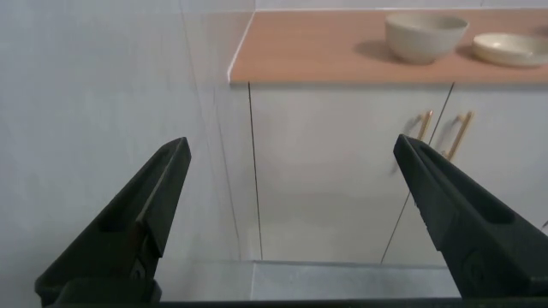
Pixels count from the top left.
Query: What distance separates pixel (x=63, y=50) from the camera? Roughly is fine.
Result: 132 millimeters
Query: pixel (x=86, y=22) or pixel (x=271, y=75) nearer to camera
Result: Pixel (x=86, y=22)
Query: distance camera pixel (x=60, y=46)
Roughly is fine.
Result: 130 millimeters
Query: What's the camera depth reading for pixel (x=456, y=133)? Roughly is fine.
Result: 578 millimeters
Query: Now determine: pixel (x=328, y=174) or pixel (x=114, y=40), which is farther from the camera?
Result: Pixel (x=328, y=174)
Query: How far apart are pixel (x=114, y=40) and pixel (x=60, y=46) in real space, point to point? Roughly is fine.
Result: 43 millimeters
